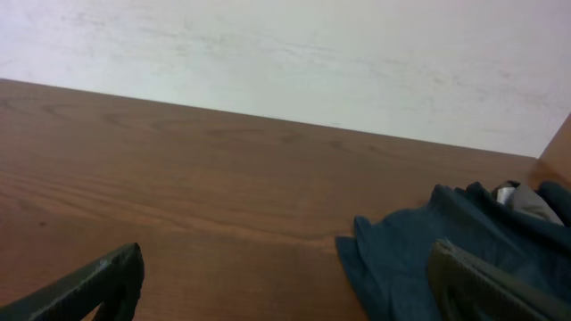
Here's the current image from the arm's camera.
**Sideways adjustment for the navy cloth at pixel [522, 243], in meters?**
In the left-right direction, the navy cloth at pixel [522, 243] is displaced from the claw by 0.267 meters right.

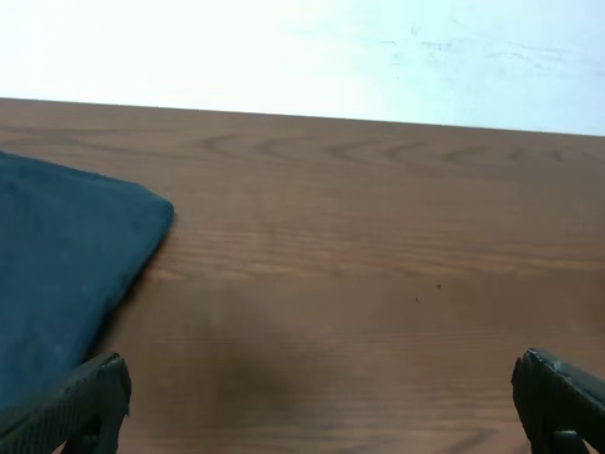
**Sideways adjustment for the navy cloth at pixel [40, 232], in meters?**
In the left-right direction, the navy cloth at pixel [40, 232] is displaced from the claw by 0.252 meters left.

